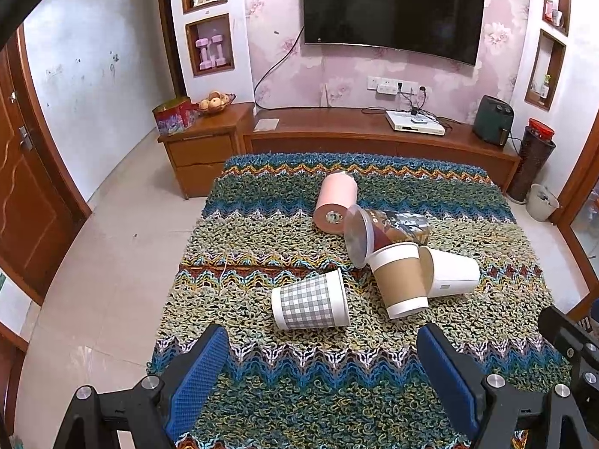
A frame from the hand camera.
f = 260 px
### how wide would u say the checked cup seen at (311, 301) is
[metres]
0.058 metres

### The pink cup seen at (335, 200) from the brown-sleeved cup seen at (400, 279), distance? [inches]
6.2 inches

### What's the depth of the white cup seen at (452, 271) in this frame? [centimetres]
31.0 centimetres

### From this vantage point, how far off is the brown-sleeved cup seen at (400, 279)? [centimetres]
30.4 centimetres

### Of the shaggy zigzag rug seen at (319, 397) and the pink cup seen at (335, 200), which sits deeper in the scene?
the pink cup

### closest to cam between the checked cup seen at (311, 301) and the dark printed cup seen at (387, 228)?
the checked cup

